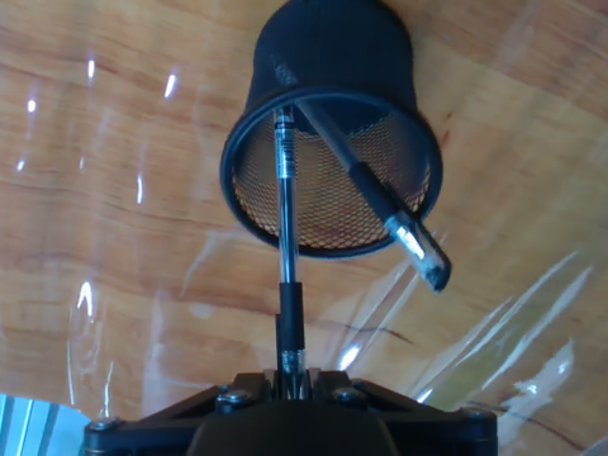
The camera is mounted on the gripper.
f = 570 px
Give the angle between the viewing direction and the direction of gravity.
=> About 41 degrees.
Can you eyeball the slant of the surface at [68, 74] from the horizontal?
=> About 0 degrees.
